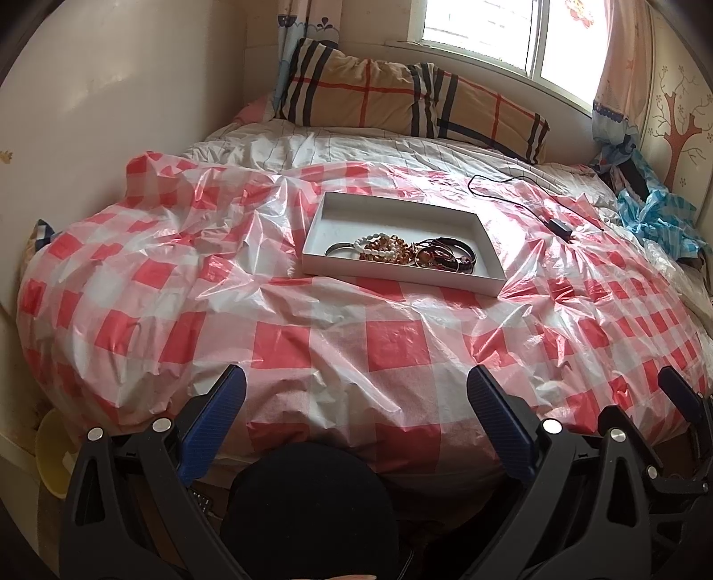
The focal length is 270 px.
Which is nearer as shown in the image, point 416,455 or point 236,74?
point 416,455

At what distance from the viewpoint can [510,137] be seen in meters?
0.930

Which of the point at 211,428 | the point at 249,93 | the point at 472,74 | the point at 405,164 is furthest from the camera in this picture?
the point at 249,93

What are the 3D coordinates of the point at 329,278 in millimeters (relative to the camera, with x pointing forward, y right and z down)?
(336, -30, -15)

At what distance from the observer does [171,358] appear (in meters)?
0.223

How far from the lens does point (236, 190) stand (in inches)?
18.20

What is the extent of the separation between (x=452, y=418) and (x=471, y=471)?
0.066 m

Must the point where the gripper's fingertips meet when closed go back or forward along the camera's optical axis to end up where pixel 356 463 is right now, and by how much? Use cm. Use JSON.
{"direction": "forward", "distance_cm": 5.0}

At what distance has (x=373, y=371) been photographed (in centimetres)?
23.9

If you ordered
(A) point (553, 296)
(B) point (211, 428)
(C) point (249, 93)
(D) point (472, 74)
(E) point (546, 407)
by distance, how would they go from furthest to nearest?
(C) point (249, 93) → (D) point (472, 74) → (A) point (553, 296) → (E) point (546, 407) → (B) point (211, 428)

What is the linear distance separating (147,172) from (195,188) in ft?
0.512

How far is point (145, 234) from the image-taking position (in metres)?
0.355

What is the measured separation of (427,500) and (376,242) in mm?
356

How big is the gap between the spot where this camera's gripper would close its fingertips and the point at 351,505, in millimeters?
106

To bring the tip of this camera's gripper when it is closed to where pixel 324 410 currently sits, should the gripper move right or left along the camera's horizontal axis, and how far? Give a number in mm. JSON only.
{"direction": "left", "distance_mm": 25}

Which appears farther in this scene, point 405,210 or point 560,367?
point 405,210

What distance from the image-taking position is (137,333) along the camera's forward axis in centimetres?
23.8

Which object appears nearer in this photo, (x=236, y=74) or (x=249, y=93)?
(x=236, y=74)

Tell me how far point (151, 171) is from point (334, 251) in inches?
17.90

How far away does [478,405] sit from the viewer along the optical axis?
0.101 meters

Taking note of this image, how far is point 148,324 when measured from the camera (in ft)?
0.811

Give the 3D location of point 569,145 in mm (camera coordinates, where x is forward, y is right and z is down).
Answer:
(972, 1155, -778)

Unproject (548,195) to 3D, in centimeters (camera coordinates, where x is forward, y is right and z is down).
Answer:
(71.0, 64.9, -31.7)

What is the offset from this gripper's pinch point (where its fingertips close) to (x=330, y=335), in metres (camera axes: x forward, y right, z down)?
(0.141, -0.024, 0.010)

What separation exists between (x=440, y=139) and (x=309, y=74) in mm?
588

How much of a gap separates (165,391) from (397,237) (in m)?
0.387

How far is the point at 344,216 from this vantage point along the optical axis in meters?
0.480
